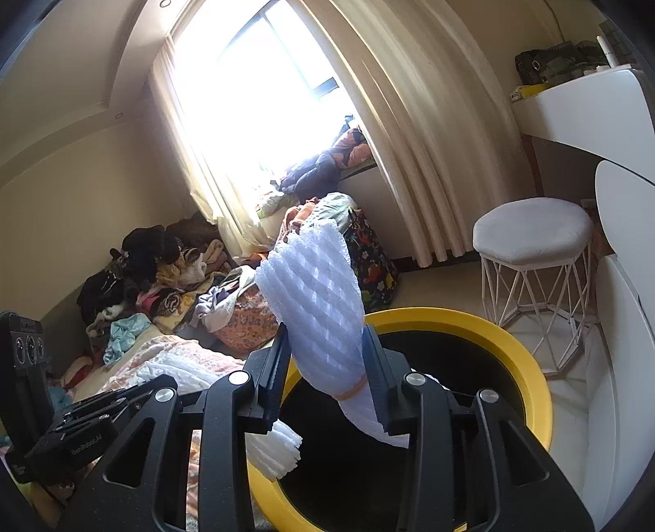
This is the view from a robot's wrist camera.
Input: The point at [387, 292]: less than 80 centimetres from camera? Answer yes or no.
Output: no
